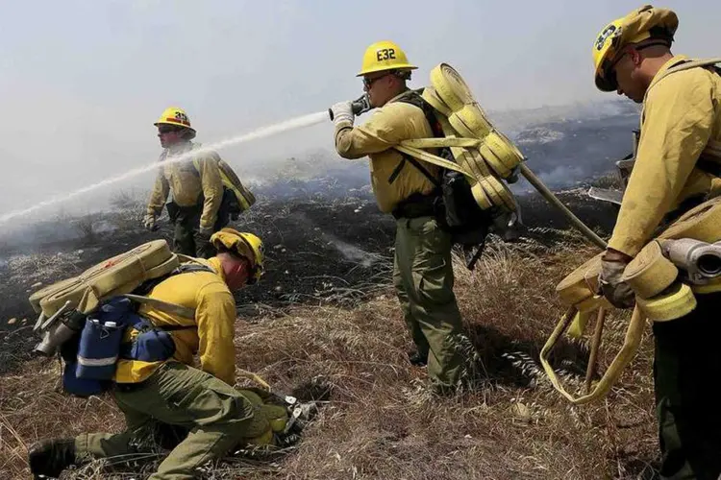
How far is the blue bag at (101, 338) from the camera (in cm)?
272.9
